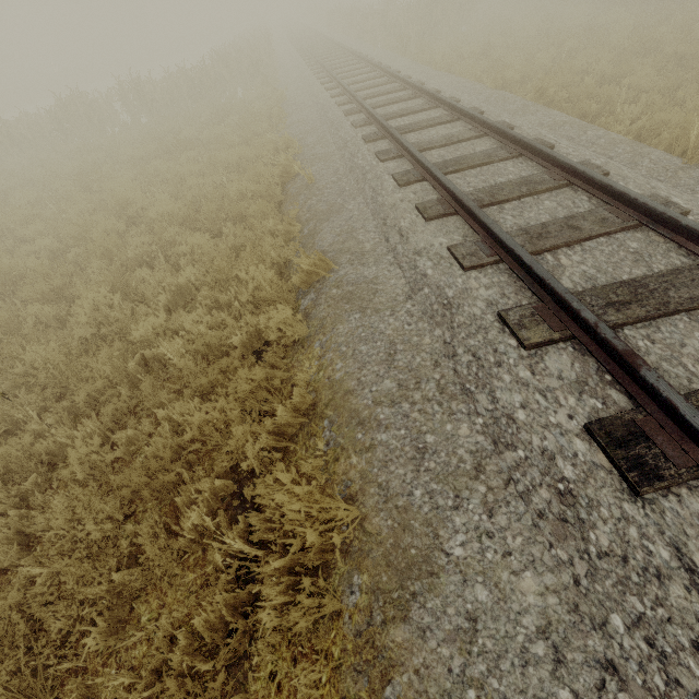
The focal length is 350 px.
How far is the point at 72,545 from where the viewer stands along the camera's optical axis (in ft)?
9.41

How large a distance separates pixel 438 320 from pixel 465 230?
1539 mm

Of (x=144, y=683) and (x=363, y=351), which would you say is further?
(x=363, y=351)

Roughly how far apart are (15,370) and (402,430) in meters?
4.29

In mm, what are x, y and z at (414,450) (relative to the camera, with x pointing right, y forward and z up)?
(489, 2631, -760)

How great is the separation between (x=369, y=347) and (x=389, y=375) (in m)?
0.41

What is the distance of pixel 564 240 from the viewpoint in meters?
3.73

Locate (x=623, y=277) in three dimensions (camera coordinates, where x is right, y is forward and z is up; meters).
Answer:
(2.57, 3.28, 0.67)

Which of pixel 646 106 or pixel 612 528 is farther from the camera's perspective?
pixel 646 106

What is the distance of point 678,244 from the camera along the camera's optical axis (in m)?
3.38

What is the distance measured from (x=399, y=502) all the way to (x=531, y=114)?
27.2 ft

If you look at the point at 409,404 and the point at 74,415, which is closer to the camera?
the point at 409,404

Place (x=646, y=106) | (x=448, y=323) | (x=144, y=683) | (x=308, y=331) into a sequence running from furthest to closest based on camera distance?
(x=646, y=106)
(x=308, y=331)
(x=448, y=323)
(x=144, y=683)

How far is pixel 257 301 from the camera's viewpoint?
473 cm

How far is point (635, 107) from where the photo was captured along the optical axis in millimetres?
6801

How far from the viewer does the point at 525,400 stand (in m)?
2.61

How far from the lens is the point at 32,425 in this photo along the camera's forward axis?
12.5 ft

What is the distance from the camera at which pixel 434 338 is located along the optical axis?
3.38 m

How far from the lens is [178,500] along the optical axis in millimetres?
2994

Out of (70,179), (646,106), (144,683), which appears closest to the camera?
(144,683)
